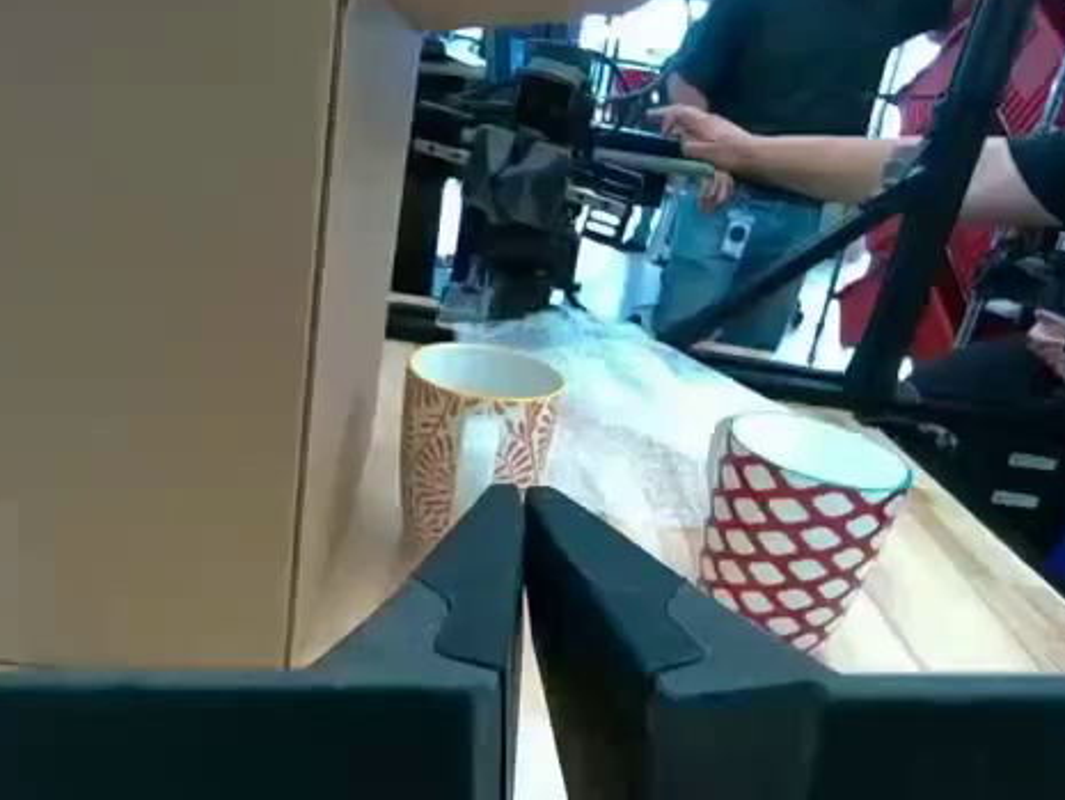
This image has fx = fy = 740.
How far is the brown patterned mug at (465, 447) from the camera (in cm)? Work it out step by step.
Real size: about 7.1 cm
Edges: (401, 444), (548, 452)
Size in pixels = sqrt((548 - 401)^2 + (452 - 444)^2) = 147 px
Distance from the camera = focal length * real size / size in pixels = 740 * 7.1 / 147 = 35.7 cm
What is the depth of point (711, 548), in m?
0.348
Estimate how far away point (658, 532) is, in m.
0.413
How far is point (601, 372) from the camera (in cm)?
64.4
